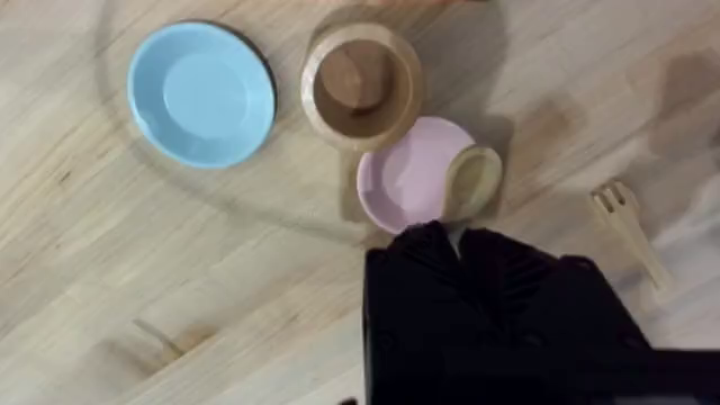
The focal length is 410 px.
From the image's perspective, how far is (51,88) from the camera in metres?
0.23

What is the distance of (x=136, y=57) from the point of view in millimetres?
218

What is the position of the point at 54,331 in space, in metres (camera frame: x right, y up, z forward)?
(-0.221, -0.091, 0.299)

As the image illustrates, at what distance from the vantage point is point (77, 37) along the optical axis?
0.22 metres

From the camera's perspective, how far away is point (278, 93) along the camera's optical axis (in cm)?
24.1

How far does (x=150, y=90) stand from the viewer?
22.8 centimetres

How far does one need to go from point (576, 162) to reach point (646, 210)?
7.0 centimetres

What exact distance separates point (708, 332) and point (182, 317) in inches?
16.64

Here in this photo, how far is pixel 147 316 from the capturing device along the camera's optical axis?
299 mm

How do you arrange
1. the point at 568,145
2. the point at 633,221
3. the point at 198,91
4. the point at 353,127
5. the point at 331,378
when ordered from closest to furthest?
1. the point at 353,127
2. the point at 198,91
3. the point at 568,145
4. the point at 633,221
5. the point at 331,378

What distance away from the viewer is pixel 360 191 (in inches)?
10.12

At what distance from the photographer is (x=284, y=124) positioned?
0.814 ft

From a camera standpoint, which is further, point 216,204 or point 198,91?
point 216,204

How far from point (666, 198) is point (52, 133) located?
400 mm

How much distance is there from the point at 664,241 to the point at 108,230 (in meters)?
0.39

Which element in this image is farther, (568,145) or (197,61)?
(568,145)

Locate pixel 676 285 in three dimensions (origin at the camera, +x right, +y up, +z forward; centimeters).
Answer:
(24.9, -6.1, 31.8)

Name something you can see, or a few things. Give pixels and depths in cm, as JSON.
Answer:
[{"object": "cup", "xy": [360, 86], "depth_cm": 23.2}, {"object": "spoon", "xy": [475, 179], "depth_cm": 19.6}]
